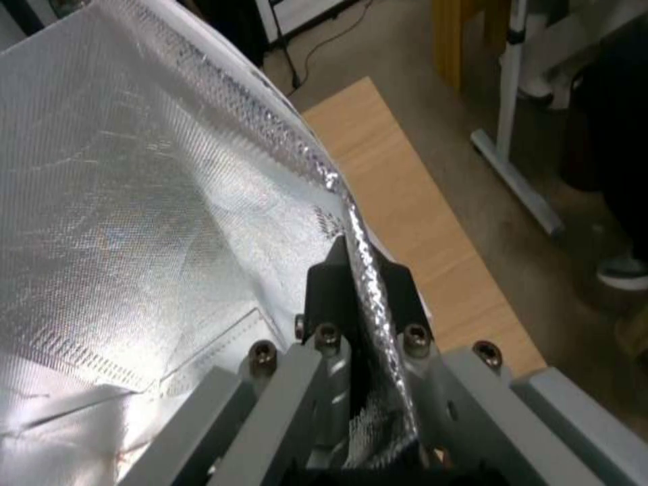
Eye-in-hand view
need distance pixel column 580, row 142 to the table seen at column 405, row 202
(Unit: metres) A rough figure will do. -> 1.0 meters
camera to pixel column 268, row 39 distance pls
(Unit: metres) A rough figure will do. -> 2.5 meters
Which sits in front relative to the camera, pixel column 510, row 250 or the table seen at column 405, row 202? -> The table seen at column 405, row 202
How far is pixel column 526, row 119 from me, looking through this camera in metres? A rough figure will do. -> 1.4 meters
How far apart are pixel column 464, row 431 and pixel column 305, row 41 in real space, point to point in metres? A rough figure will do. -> 2.7 meters
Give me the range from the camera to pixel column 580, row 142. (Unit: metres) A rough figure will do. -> 1.1 meters
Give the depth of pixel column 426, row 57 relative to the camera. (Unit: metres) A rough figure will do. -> 1.9 meters
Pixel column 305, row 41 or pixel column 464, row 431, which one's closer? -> Pixel column 464, row 431
